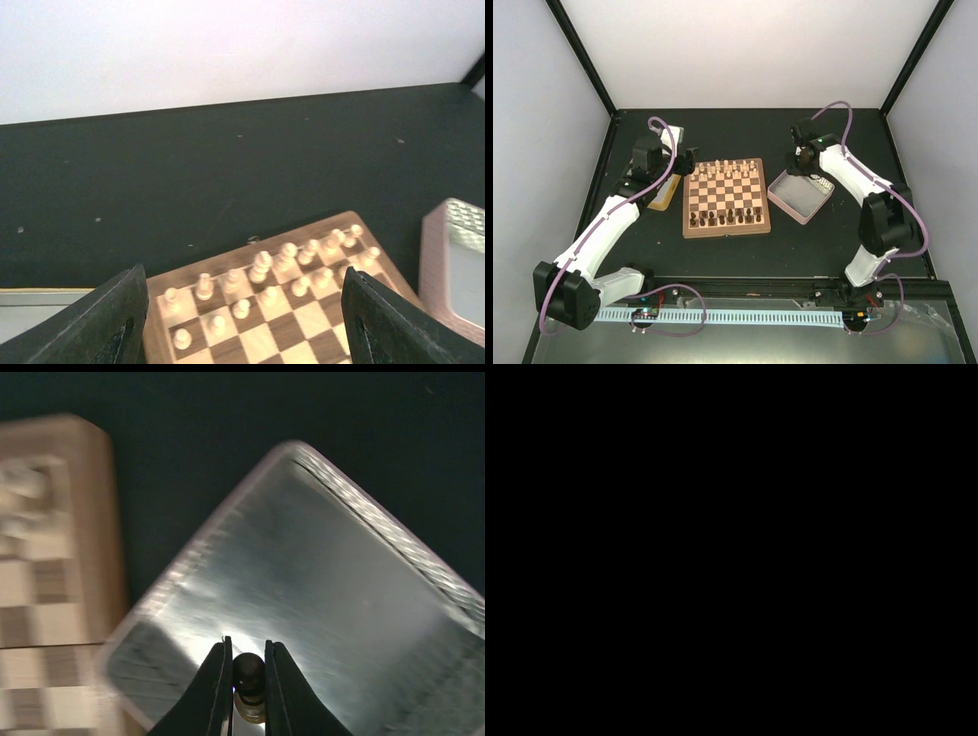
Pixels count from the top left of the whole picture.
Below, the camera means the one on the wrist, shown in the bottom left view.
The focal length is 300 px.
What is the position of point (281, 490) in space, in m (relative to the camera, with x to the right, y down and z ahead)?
(0.027, -0.042, 0.193)

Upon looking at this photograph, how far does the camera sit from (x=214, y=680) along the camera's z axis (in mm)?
67

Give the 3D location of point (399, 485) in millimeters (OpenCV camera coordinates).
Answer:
(101, -44, 185)

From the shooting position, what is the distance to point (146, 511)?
204 mm

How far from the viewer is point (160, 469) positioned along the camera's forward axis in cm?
20.0

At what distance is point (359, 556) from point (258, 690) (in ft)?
0.437

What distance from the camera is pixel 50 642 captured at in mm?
193

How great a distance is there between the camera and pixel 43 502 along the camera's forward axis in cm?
18.5

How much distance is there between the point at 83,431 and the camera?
0.590 feet

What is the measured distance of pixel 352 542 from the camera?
0.191m

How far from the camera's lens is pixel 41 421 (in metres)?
0.181

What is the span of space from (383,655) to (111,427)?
239mm

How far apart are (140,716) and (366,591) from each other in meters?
0.162

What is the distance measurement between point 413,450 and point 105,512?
200 mm
